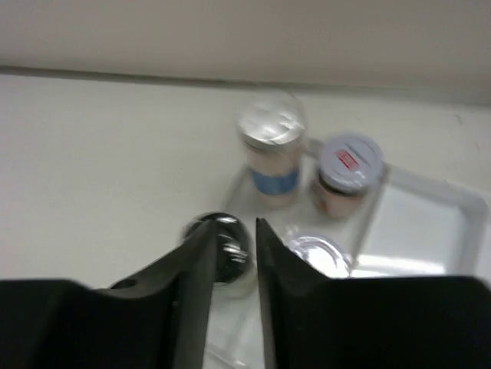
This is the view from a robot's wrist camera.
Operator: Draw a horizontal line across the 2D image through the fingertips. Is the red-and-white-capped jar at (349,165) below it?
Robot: no
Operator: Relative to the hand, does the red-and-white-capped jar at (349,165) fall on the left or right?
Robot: right
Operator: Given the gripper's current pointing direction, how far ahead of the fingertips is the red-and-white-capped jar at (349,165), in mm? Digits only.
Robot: 110
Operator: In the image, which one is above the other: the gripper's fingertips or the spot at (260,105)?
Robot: the spot at (260,105)
